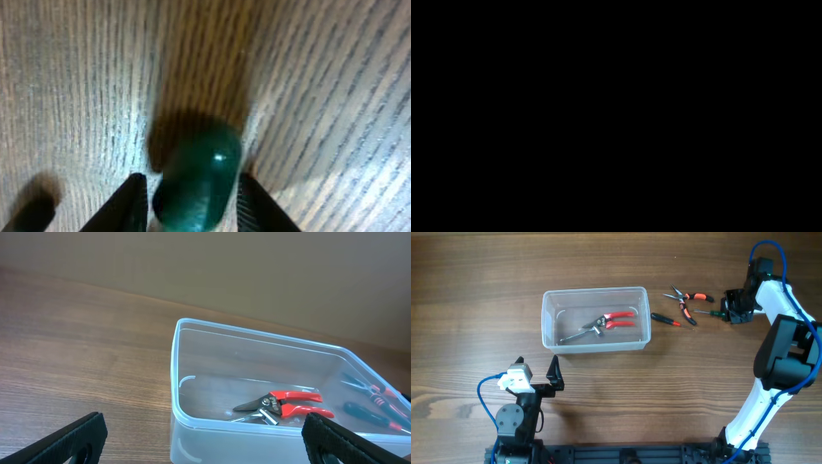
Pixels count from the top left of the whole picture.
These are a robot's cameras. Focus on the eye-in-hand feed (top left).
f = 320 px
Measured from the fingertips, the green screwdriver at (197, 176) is 0.012m away.
